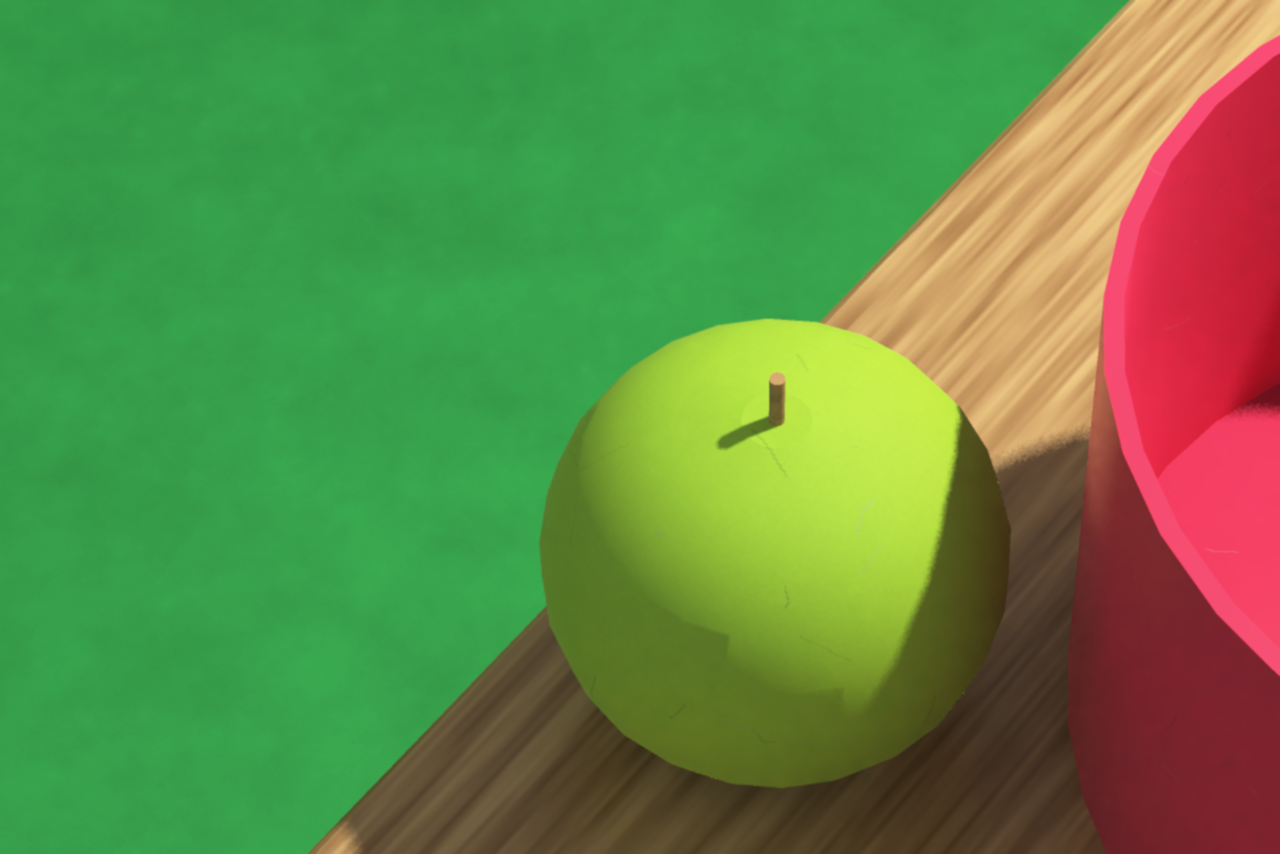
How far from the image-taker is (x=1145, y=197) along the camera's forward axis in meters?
0.480

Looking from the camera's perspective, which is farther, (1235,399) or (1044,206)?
(1044,206)

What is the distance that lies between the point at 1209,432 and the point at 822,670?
119mm

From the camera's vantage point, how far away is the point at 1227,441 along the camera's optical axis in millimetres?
566

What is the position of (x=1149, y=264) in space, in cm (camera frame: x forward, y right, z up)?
(49.5, 8.0, 2.5)

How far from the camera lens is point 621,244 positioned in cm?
154.1

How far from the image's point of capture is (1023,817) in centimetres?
52.4

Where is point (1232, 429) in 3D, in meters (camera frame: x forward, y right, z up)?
(0.567, 0.106, 0.000)

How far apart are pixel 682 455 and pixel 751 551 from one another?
0.063 ft

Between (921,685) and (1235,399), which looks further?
(1235,399)

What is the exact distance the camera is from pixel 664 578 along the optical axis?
1.583 feet

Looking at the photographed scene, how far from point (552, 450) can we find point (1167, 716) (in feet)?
3.297

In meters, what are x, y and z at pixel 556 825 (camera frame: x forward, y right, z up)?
(0.525, -0.014, -0.066)

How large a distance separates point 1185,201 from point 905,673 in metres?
0.087

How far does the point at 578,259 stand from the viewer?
1.535m

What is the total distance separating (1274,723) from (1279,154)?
0.396 feet

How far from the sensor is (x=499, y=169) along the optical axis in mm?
1573

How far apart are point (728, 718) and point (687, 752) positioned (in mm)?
14

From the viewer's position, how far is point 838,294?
151.8cm

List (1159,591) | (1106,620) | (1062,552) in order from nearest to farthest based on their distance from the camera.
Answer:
(1159,591) → (1106,620) → (1062,552)

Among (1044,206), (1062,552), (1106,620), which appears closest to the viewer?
(1106,620)

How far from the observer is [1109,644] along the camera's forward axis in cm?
48.5
